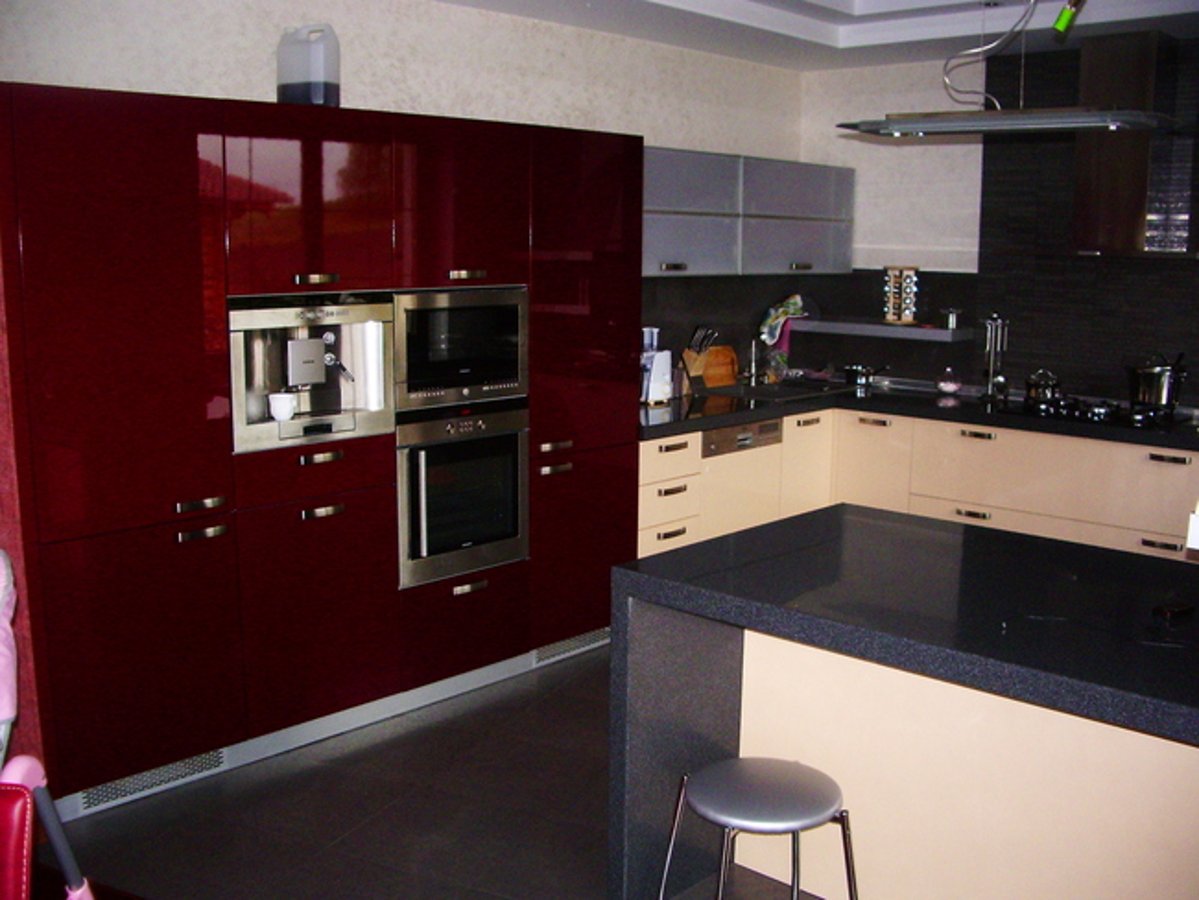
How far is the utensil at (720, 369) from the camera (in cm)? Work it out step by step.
Endpoints: (720, 345), (720, 387)
Physical size ~ 21.2 cm
Size in pixels = 387 - 345 = 42 px
Focal length ~ 1210 px
Distance = focal length * physical size / size in pixels = 1210 * 21.2 / 42 = 610.8 cm
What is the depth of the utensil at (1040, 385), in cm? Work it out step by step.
Endpoints: (1025, 385), (1060, 385)
Physical size ~ 16.3 cm
Size in pixels = 1060 - 1025 = 35 px
Distance = focal length * physical size / size in pixels = 1210 * 16.3 / 35 = 563.5 cm
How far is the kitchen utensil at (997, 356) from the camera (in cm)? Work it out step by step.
Endpoints: (995, 312), (995, 399)
Physical size ~ 42.6 cm
Size in pixels = 399 - 312 = 87 px
Distance = focal length * physical size / size in pixels = 1210 * 42.6 / 87 = 592.5 cm
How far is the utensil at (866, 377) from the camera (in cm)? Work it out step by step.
Endpoints: (845, 378), (888, 380)
Physical size ~ 22.9 cm
Size in pixels = sqrt((888 - 845)**2 + (380 - 378)**2) = 43 px
Distance = focal length * physical size / size in pixels = 1210 * 22.9 / 43 = 644.4 cm
